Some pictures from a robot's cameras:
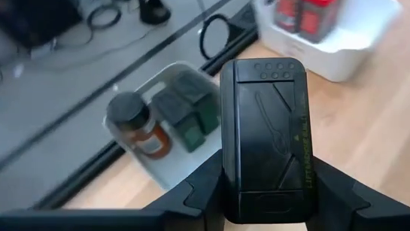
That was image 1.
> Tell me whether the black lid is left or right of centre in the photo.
left
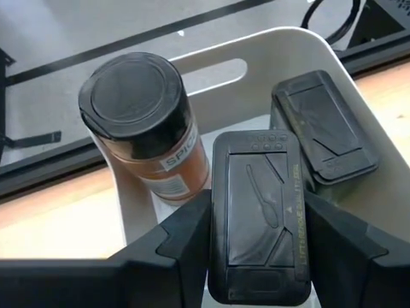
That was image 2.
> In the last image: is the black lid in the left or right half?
left
